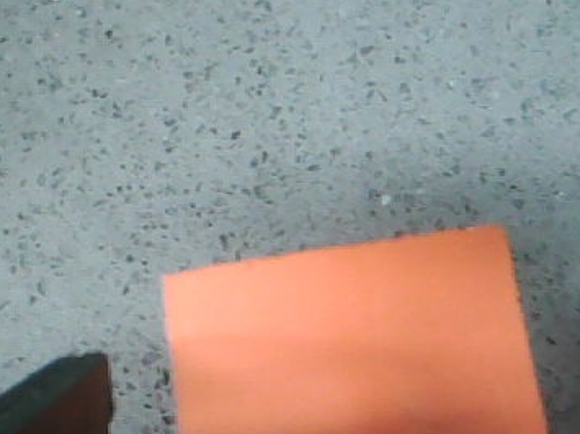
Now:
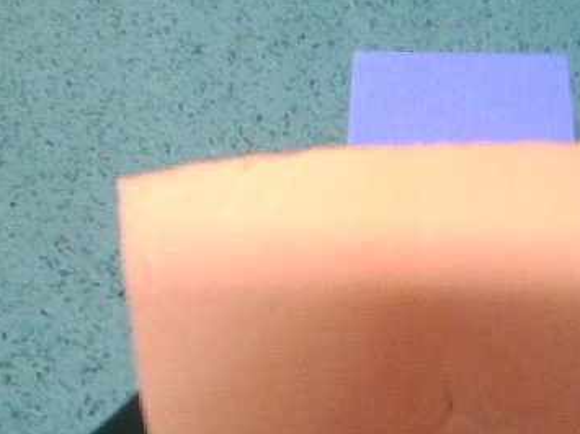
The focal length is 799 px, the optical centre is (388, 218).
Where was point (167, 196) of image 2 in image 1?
moved
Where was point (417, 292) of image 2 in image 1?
moved
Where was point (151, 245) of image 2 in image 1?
moved
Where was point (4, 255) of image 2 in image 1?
out of view
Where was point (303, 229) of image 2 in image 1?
moved
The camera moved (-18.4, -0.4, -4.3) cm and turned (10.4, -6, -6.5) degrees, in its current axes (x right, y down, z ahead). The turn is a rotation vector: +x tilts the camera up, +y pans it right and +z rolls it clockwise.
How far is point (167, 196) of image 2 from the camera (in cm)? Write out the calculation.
In image 1: it moved, so can't triangulate
Estimated depth ≈ 8.6 cm
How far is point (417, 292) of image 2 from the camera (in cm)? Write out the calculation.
In image 1: it moved, so can't triangulate
Estimated depth ≈ 8.4 cm
